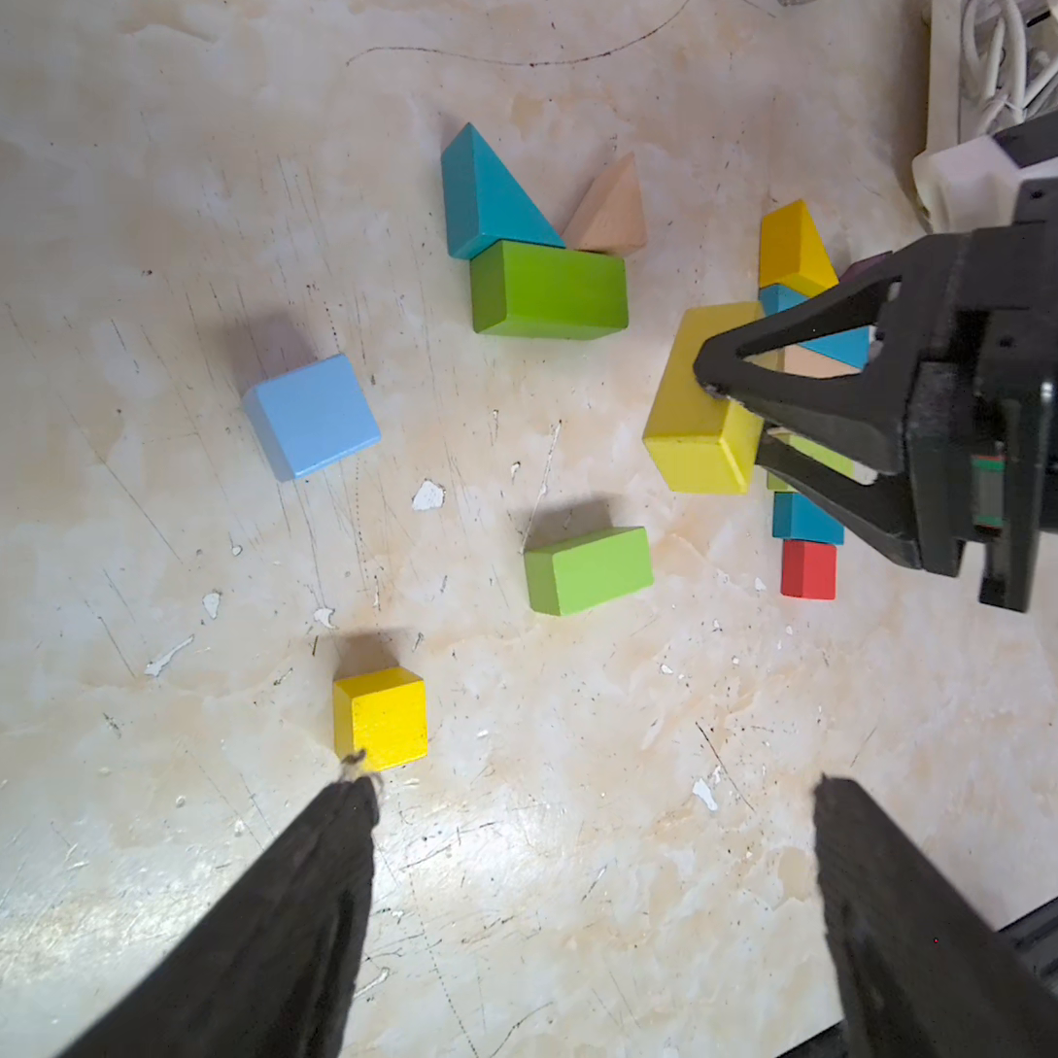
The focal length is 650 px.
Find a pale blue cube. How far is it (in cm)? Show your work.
Position in the image: (306, 409)
Endpoints: (260, 439), (363, 394)
Apparent size = √((363 − 260)² + (439 − 394)²) = 112 px
Real size ≈ 3.4 cm
Distance from the camera = focal length × real size ÷ apparent size = 650 × 3.4 ÷ 112 = 19.7 cm
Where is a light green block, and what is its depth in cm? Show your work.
Position in the image: (585, 570)
Endpoints: (528, 589), (649, 554)
Apparent size = √((649 − 528)² + (589 − 554)²) = 126 px
Real size ≈ 5.5 cm
Distance from the camera = focal length × real size ÷ apparent size = 650 × 5.5 ÷ 126 = 28.4 cm
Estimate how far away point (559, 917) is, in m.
0.28
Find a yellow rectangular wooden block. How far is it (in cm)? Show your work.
Position in the image: (377, 700)
Endpoints: (334, 722), (425, 717)
Apparent size = √((425 − 334)² + (722 − 717)²) = 91 px
Real size ≈ 3.0 cm
Distance from the camera = focal length × real size ÷ apparent size = 650 × 3.0 ÷ 91 = 21.4 cm
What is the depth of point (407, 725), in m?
0.22
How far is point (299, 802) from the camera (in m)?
0.23
